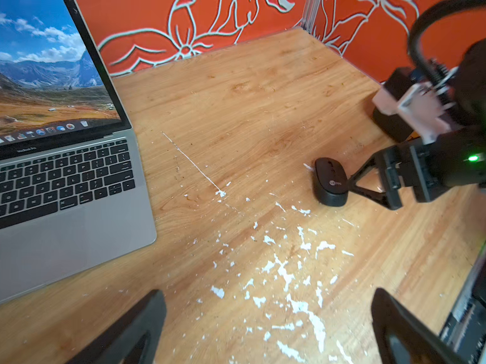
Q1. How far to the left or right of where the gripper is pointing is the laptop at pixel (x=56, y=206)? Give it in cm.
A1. That's 30.0 centimetres left.

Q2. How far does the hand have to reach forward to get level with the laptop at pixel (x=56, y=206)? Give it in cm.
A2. 19.2 centimetres in the pointing direction.

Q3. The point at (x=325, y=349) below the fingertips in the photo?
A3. Yes.

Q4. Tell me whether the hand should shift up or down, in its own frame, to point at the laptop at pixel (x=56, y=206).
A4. It's down.

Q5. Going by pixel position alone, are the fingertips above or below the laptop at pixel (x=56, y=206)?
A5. In the photo, the fingertips are below the laptop at pixel (x=56, y=206).

